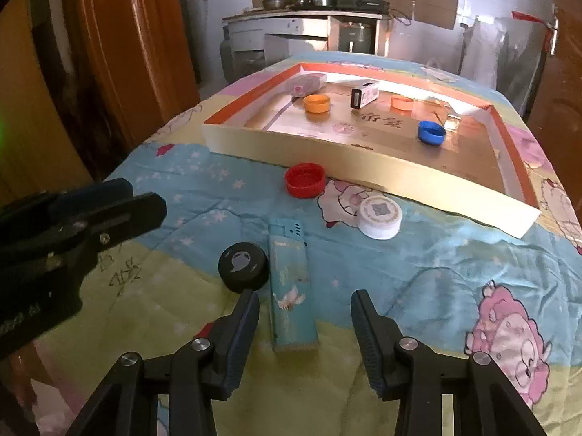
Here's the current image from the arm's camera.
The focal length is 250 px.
[request] Starting at the camera, which would the arm touch after the shorter straight move, the blue cap at (430, 132) or the teal lighter at (292, 305)?
[reply] the teal lighter
[request] If an ultrasonic sensor beside the lens pinged both, which echo would return last: the teal lighter at (292, 305) or the red cap at (305, 178)?
[reply] the red cap
[request] Suppose a bug flipped the camera feed horizontally. Would the red cap at (305, 178) then show up to the left or right of the blue cap at (430, 132)?
[reply] right
[request] If the blue cap at (430, 132) is dragged toward the teal lighter at (292, 305), which side of the blue cap at (430, 132) leads, right or left?
[reply] left
[request] If you pan a magnifier upward starting at the photo's bottom edge, which of the blue cap at (430, 132) or the teal lighter at (292, 305) does it pass over first?
[reply] the teal lighter
